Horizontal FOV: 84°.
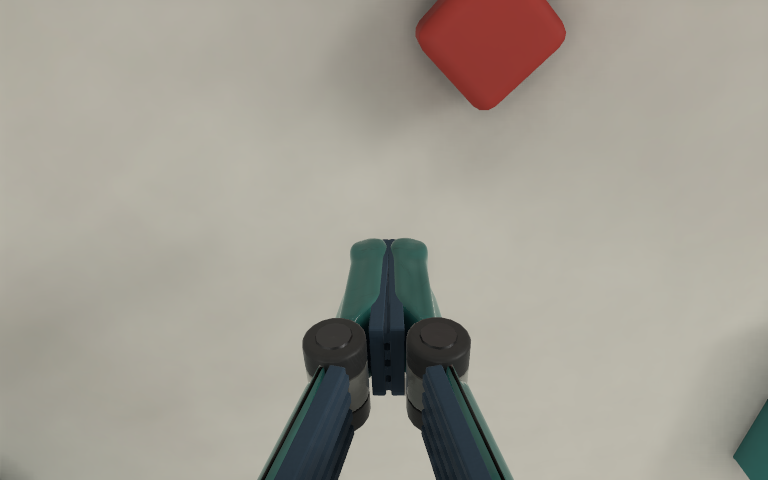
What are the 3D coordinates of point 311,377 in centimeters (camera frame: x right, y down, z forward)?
(-1.7, 3.2, 10.0)

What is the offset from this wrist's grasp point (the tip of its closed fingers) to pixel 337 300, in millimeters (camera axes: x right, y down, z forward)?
(-29, 18, 114)

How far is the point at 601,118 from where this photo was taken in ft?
0.64

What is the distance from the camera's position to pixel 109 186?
21.6cm

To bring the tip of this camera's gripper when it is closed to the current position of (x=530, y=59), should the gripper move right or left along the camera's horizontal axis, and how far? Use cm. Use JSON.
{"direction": "right", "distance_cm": 4.9}

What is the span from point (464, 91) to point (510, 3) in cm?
3.1

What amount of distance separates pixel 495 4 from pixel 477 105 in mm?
33

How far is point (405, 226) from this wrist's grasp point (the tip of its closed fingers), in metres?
0.09

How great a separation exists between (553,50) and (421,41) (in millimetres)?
46

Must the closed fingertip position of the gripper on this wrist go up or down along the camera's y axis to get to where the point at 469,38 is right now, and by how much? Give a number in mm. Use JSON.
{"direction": "up", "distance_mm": 85}

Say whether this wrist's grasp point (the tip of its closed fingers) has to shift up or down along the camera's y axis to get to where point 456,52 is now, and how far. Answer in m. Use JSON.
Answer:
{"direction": "up", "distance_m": 0.082}

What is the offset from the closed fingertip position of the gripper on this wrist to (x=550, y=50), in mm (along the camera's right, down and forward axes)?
(56, -82, 13)

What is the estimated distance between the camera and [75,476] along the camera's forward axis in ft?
1.12

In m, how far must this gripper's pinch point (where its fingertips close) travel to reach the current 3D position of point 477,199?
0.10

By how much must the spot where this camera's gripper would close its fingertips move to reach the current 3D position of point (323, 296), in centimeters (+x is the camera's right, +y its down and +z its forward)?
(-3.6, 1.6, 11.2)

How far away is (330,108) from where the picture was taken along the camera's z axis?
0.639 ft

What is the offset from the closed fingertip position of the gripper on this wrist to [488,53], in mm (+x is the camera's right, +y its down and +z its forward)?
(35, -81, 13)

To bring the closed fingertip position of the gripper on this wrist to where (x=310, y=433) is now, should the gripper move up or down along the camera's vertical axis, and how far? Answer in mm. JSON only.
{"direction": "down", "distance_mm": 19}

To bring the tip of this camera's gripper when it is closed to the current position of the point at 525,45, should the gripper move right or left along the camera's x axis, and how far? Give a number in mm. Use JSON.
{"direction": "right", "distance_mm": 47}

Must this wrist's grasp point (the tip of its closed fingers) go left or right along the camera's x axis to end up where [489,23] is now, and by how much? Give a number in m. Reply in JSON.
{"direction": "right", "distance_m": 0.034}
